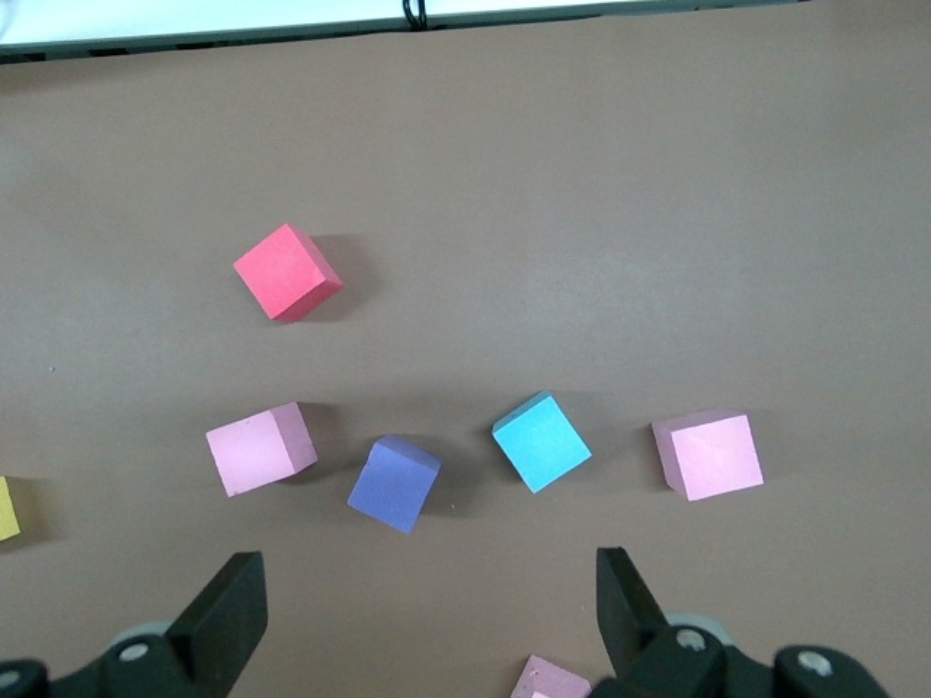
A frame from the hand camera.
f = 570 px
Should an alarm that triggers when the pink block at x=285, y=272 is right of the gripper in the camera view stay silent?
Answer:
yes
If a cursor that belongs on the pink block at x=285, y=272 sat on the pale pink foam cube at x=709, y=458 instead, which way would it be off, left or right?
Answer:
right
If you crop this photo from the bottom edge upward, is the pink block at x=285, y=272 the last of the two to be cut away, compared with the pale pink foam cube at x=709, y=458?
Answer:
yes
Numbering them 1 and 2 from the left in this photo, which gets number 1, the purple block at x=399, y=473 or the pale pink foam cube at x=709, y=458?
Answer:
the purple block
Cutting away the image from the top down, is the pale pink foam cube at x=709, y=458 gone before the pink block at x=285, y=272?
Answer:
no
